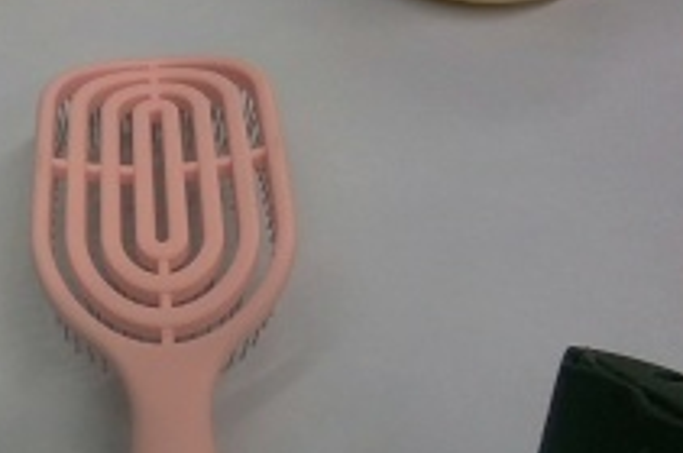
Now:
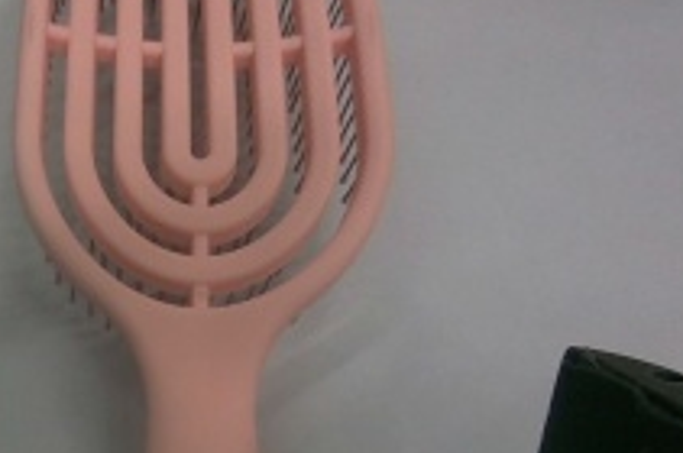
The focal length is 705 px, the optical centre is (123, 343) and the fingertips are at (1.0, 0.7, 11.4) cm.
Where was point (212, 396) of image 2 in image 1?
[178, 405]
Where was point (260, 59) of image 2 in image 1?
[202, 174]
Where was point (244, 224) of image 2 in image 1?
[196, 285]
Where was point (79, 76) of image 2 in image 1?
[75, 192]
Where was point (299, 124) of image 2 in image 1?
[231, 215]
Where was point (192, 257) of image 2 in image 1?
[159, 309]
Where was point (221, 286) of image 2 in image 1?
[182, 328]
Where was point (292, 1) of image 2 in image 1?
[224, 133]
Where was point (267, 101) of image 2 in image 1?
[207, 202]
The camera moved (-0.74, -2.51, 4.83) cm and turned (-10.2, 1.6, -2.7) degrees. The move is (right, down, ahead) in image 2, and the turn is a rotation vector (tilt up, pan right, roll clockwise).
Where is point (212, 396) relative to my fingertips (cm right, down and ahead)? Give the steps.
Same point in image 1: (178, 405)
Lens distortion: small
Corrected for the turn = (178, 405) rotated by (10.2, -1.6, 2.7) degrees = (158, 281)
Parallax in y = 281 - 396 = -115 px
Pixels from centre = 281 - 343 = -62 px
Depth = (focal length × move down - pixels from centre × move ahead) / parallax = (705 × (-2.51) - (-62) × 4.83) / (-115) = (-1769.55 - (-299.46)) / (-115) = -1470.09 / (-115) = 12.8 cm
Right of the camera = (x - centre x) × depth / focal length = (212 - 123) × 12.8 / 705 = 1.6 cm
Down from the camera = (y - centre y) × depth / focal length = (396 - 343) × 12.8 / 705 = 1.0 cm
From the fingertips = (right, down, depth) - fingertips = (1.6, 1.0, 12.8) - (1.0, 0.7, 11.4) = (0.6, 0.3, 1.4) cm
Between the fingers? maybe
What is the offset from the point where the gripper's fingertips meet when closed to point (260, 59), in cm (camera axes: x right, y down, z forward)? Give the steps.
Same point in image 1: (202, 174)
Lens distortion: small
Corrected for the turn = (202, 174) rotated by (10.2, -1.6, 2.7) degrees = (198, 38)
Parallax in x = 198 - 260 = -62 px
Pixels from centre = 198 - 123 = 75 px
Depth = (focal length × move right - pixels from centre × move ahead) / parallax = (705 × (-0.74) - 75 × 4.83) / (-62) = (-521.7 - 362.25) / (-62) = -883.95 / (-62) = 14.3 cm
Right of the camera = (x - centre x) × depth / focal length = (260 - 123) × 14.3 / 705 = 2.8 cm
Down from the camera = (y - centre y) × depth / focal length = (59 - 343) × 14.3 / 705 = -5.8 cm
From the fingertips = (right, down, depth) - fingertips = (2.8, -5.8, 14.3) - (1.0, 0.7, 11.4) = (1.8, -6.5, 2.9) cm
Between the fingers? no
